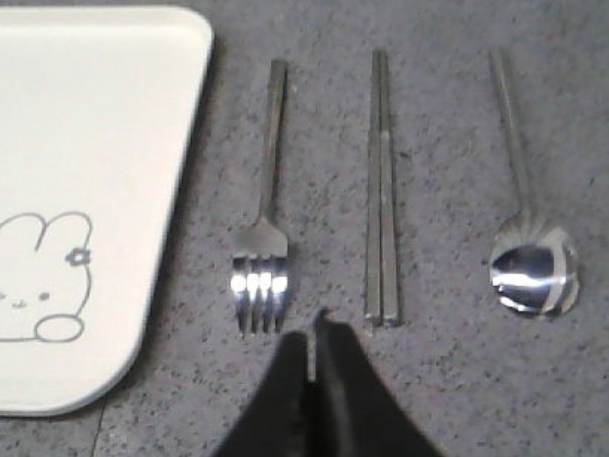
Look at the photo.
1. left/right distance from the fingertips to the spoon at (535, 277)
Taken left-right from the claw, the spoon at (535, 277) is located 9.4 centimetres to the right.
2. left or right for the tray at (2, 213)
With the gripper as reference, the tray at (2, 213) sits to the left.
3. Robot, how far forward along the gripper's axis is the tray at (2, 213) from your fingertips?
Depth-wise, along the approach, the tray at (2, 213) lies in front of the fingers by 22.9 centimetres.
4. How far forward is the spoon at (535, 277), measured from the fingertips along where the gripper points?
The spoon at (535, 277) lies ahead of the gripper tips, along the gripper axis, by 18.2 centimetres.
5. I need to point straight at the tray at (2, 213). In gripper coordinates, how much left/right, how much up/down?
To center the tray at (2, 213) on the tool axis, the gripper moves 15.0 centimetres to the left and 6.8 centimetres down.
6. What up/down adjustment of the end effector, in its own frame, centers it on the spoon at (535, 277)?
The TCP, moving up or down in the tool frame to center on the spoon at (535, 277), needs to go 7.7 centimetres down.
